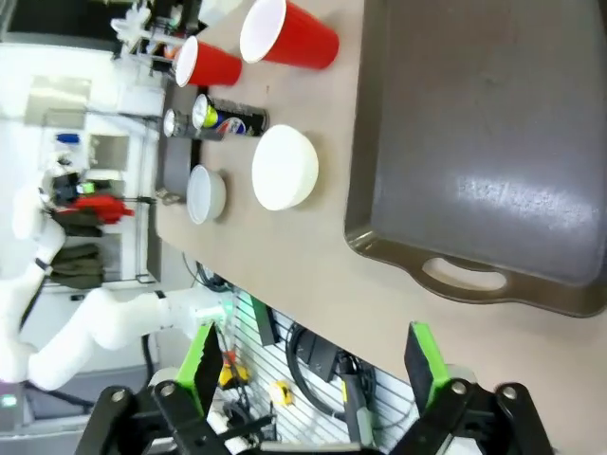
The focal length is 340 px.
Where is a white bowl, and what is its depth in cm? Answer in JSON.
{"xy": [205, 203], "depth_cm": 63.2}
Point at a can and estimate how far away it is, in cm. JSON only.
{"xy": [224, 116], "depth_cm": 48.0}
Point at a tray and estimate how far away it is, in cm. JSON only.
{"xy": [479, 149], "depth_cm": 28.2}
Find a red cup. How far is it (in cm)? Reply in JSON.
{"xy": [281, 33], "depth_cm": 33.9}
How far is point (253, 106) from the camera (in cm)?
52.8
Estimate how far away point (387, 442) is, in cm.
53.4
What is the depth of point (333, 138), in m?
0.43
